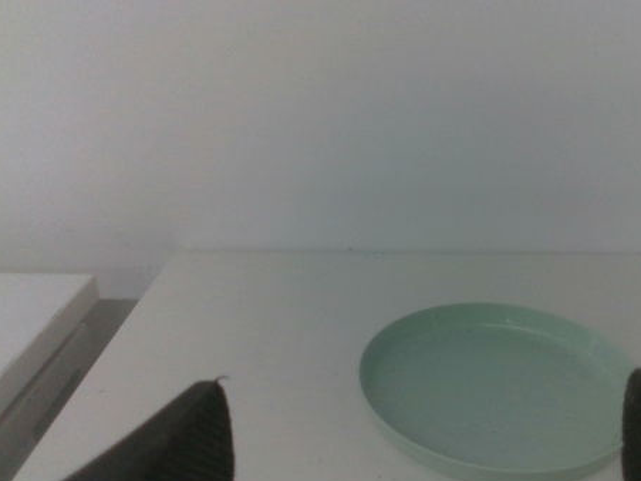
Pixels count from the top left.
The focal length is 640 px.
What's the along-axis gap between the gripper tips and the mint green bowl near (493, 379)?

That'd be 11.4 inches.

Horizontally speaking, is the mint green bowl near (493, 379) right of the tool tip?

Yes

